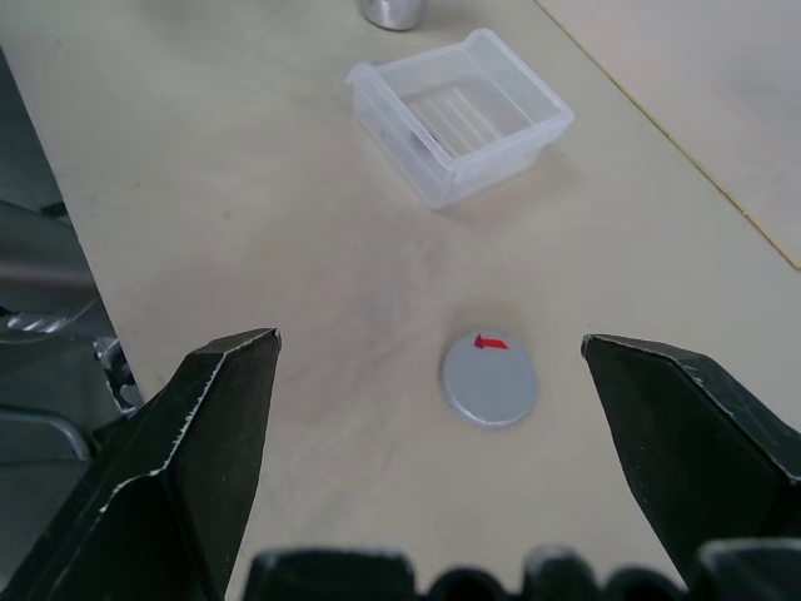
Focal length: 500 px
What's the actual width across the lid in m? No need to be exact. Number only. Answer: 0.05
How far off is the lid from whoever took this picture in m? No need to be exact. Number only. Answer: 0.25
